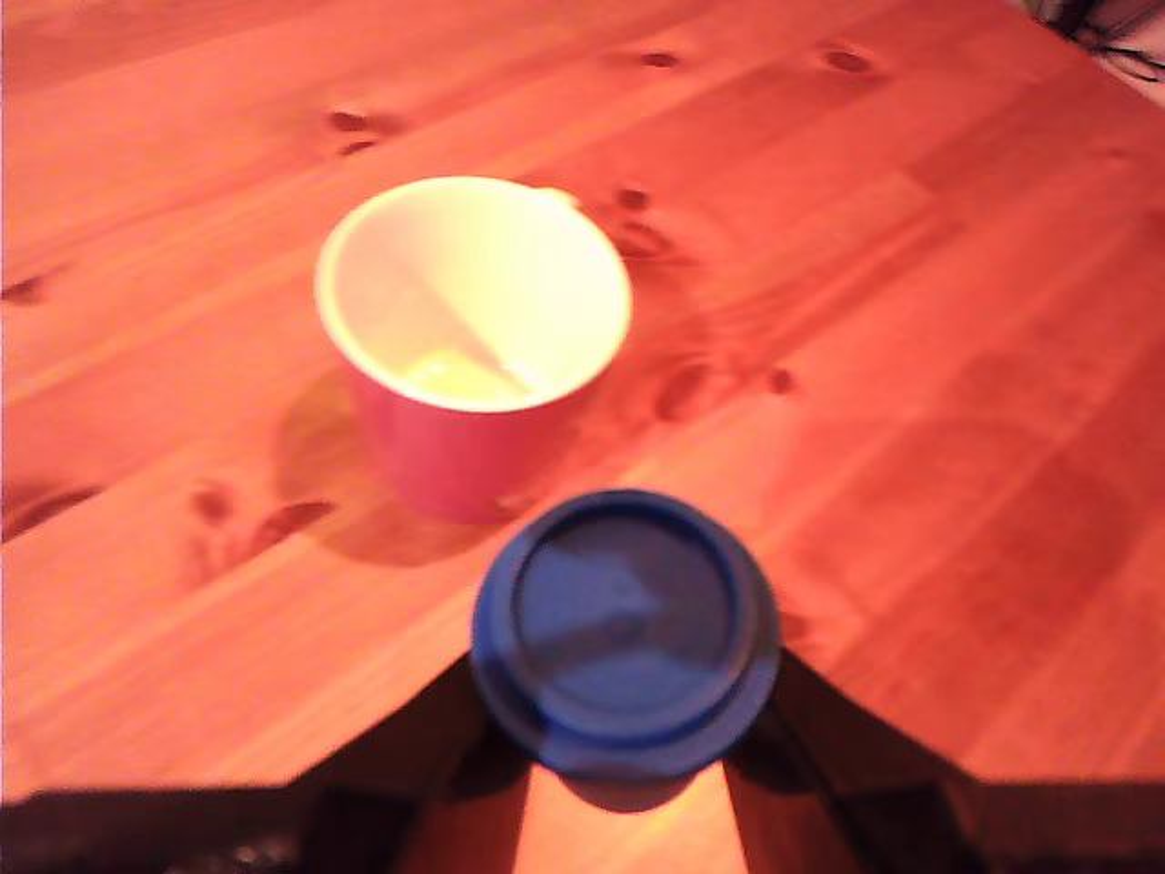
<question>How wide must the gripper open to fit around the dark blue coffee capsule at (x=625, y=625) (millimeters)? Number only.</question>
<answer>35</answer>
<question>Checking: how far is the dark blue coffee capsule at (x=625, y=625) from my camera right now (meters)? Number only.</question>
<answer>0.094</answer>
